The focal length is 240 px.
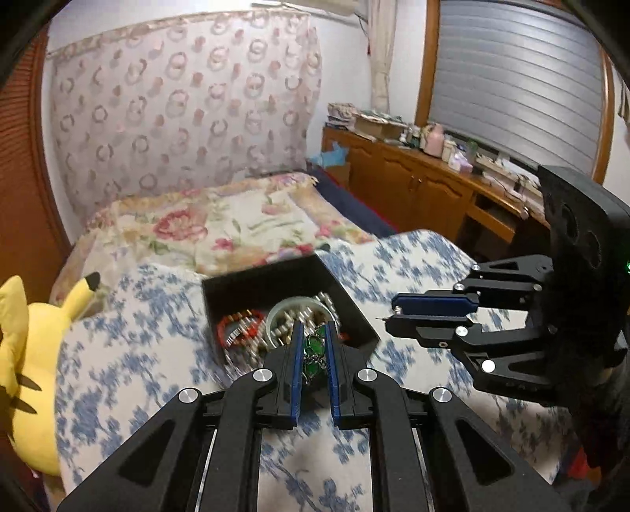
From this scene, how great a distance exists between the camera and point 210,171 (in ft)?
5.84

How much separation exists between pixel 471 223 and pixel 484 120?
2.677 feet

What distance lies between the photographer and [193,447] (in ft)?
0.16

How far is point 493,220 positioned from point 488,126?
79.8 centimetres

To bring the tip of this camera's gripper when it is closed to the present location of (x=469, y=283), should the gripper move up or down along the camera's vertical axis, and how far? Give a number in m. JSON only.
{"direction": "up", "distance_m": 0.024}

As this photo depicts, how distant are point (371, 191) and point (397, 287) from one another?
159.0 centimetres

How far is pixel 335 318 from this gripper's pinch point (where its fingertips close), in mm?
117

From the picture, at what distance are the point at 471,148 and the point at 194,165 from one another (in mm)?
2081

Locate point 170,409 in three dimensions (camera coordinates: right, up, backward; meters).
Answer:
(-0.045, -0.044, -0.056)

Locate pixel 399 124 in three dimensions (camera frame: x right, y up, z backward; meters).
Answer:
(0.628, 1.073, -1.505)

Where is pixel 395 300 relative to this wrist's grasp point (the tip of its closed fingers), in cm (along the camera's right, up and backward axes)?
(5.6, 1.3, -2.9)

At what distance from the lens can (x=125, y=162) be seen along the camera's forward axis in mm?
1314

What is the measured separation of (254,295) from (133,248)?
833mm

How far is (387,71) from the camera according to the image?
60.63 inches

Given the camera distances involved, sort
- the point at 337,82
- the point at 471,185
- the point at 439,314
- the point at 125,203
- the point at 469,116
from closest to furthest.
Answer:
the point at 439,314 → the point at 125,203 → the point at 471,185 → the point at 469,116 → the point at 337,82

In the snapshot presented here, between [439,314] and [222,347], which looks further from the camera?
[222,347]

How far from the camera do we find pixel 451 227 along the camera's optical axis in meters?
1.25

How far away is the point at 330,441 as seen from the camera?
16.9cm

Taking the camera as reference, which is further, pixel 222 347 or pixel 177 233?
pixel 177 233

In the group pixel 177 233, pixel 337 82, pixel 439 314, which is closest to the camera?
pixel 439 314

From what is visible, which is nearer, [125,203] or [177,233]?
[177,233]

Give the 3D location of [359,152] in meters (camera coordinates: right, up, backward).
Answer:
(0.353, 0.916, -1.738)

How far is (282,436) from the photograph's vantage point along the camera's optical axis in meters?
0.17

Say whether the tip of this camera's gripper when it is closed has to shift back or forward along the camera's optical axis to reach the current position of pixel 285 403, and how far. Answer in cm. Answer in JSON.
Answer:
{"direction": "back", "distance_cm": 6.0}

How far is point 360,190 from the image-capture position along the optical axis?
185.2 centimetres

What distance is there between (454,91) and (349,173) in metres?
1.15

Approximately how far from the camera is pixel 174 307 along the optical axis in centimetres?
25.9
